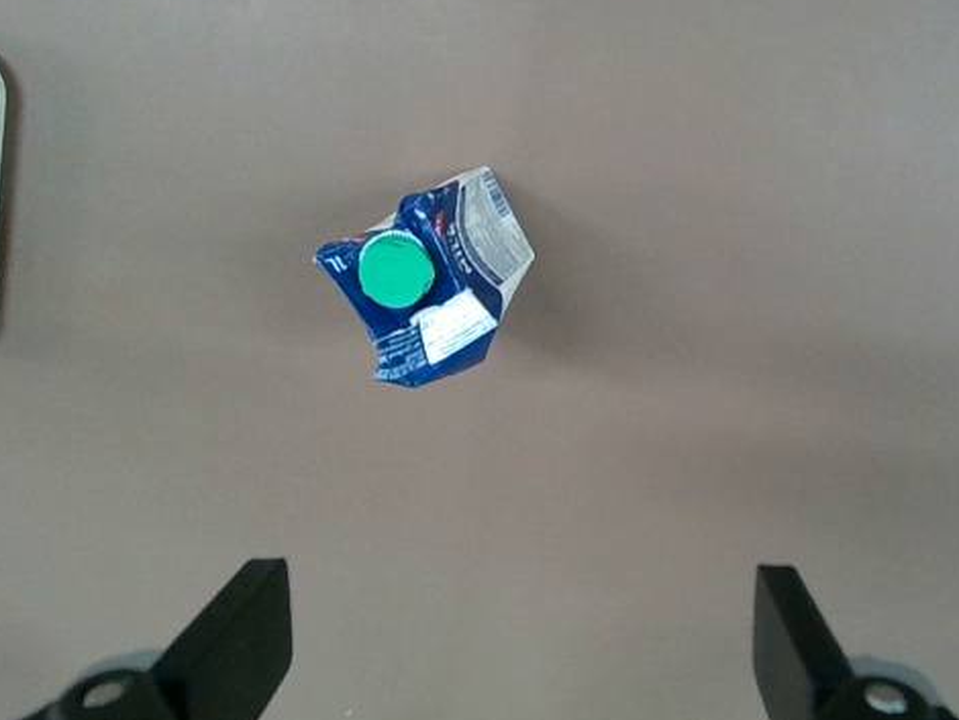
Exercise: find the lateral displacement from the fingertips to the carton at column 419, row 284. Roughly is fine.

Left by 6 centimeters.

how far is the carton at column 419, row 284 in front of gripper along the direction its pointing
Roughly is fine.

18 centimeters.

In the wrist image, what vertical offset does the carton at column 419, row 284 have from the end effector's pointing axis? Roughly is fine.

Up by 4 centimeters.

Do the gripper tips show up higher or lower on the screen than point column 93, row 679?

Higher.

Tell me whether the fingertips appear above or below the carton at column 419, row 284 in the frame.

Below.

